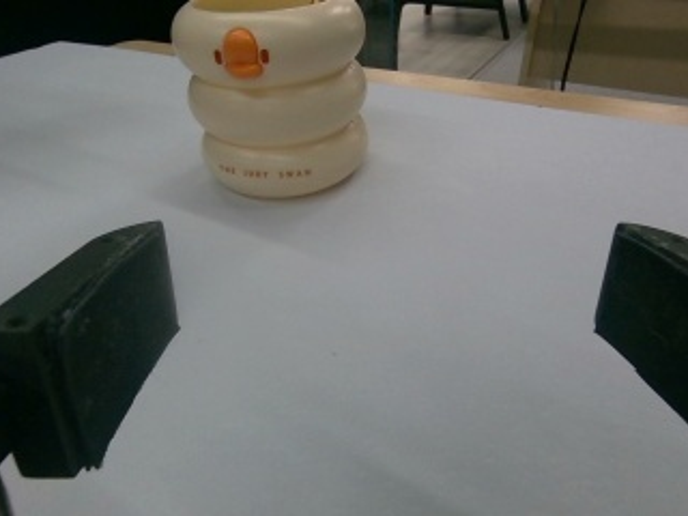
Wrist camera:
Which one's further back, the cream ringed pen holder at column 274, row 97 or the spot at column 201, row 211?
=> The spot at column 201, row 211.
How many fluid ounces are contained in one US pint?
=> One US pint contains 16 US fluid ounces.
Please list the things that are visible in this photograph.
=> A cream ringed container, a white tabletop, two dark gripper jaws, and some dark furniture legs in the background are visible.
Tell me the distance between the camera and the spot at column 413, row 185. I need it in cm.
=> 28.0 cm.
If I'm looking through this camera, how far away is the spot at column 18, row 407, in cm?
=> 6.2 cm.
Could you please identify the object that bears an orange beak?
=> It is a cream-coloured container shaped like three stacked rings.
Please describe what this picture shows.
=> The picture shows a cream ringed container with a duck-like face standing on a white tabletop, with two dark gripper jaws in the foreground.
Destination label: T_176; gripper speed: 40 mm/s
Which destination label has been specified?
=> The label T_176.
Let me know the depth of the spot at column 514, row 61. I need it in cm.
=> 254.5 cm.
